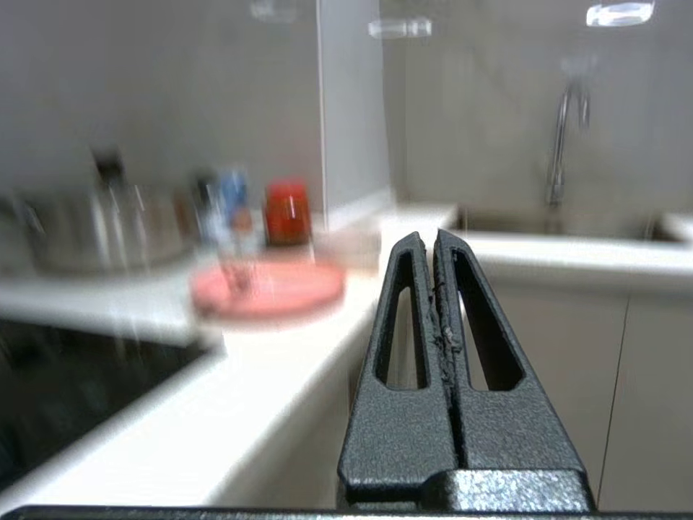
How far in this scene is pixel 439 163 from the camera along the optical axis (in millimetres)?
1476

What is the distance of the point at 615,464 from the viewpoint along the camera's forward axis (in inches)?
33.85

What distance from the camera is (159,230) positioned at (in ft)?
2.357

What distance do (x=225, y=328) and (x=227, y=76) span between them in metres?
0.531

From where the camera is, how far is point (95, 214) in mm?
674

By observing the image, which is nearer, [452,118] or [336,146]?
[336,146]

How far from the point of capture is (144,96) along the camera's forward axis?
0.936 metres

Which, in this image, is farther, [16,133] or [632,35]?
[632,35]

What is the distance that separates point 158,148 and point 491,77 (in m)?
0.934

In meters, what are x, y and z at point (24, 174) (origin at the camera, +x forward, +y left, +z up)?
(0.765, 0.495, 0.131)

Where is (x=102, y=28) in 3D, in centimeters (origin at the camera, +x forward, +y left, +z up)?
(87.3, 43.2, 40.9)

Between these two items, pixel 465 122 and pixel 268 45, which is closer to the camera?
pixel 268 45

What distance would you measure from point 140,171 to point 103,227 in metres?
0.341

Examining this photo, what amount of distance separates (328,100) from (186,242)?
13.69 inches

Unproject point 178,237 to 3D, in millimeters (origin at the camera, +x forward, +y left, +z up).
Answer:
(753, 260, 33)

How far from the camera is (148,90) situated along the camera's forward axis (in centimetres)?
93.0

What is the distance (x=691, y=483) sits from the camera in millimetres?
816

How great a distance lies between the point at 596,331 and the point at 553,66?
2.715 ft

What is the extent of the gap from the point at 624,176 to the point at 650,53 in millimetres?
321

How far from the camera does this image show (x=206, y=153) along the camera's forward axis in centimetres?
92.6

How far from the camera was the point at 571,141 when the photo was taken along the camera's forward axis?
4.304 ft
